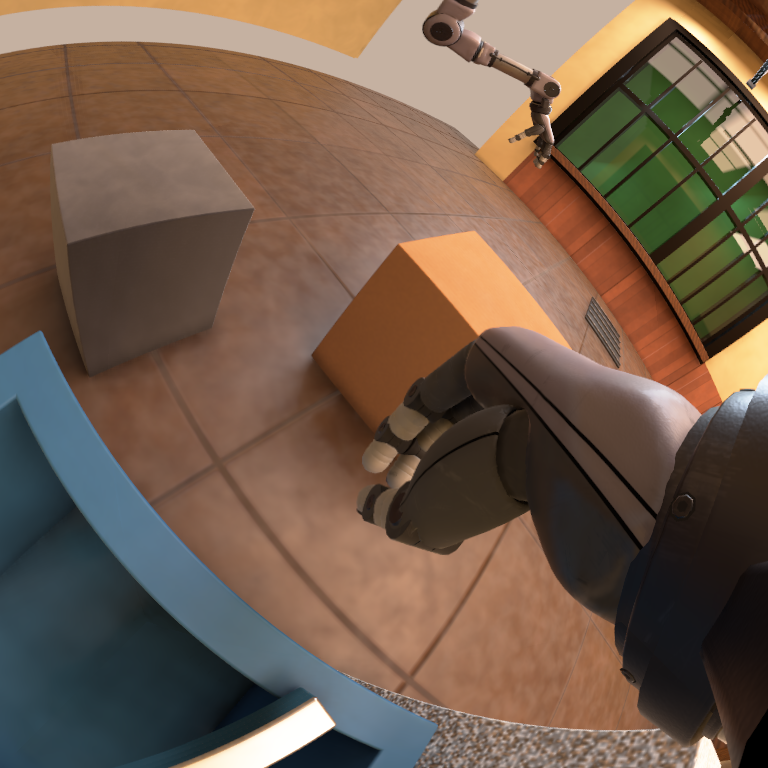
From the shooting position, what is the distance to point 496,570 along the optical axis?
553 millimetres

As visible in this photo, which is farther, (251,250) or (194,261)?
(251,250)

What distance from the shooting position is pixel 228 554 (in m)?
0.347

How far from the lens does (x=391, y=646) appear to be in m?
0.387

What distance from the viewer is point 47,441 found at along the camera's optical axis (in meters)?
0.108

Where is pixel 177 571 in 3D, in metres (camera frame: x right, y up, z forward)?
(-0.091, -0.083, 0.121)

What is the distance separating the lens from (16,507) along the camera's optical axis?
14.5 centimetres

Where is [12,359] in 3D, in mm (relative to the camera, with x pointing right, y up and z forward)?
(-191, 13, 107)

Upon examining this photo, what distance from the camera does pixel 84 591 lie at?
211 mm

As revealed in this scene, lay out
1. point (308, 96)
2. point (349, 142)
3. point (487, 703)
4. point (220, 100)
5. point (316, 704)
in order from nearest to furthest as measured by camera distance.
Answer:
point (316, 704)
point (487, 703)
point (220, 100)
point (349, 142)
point (308, 96)

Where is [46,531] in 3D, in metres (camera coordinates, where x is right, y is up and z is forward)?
(-0.334, -0.146, 0.210)

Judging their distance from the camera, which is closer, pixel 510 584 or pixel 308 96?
pixel 510 584

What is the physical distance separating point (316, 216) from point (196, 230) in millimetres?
541

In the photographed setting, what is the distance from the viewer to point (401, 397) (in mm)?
489

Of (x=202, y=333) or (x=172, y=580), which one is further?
(x=202, y=333)

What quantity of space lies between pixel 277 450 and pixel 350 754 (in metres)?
0.374

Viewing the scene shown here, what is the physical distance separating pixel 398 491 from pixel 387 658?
423 mm

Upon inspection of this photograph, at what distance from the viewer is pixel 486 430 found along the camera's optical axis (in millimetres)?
77

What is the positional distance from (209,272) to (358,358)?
0.238 m

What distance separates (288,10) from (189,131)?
4307 millimetres

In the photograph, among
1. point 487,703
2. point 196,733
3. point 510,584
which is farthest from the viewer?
point 510,584

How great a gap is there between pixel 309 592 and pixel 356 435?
24.5cm

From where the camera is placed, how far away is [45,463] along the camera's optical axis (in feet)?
0.520
